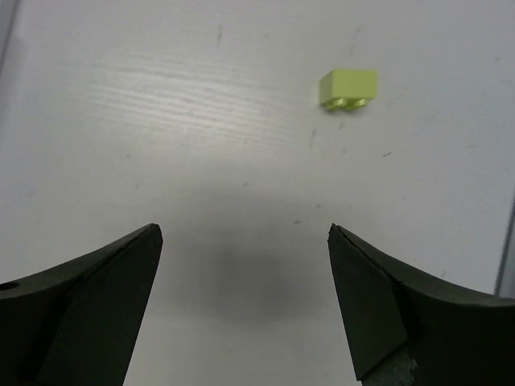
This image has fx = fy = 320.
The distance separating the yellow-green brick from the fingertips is 13.1 cm.
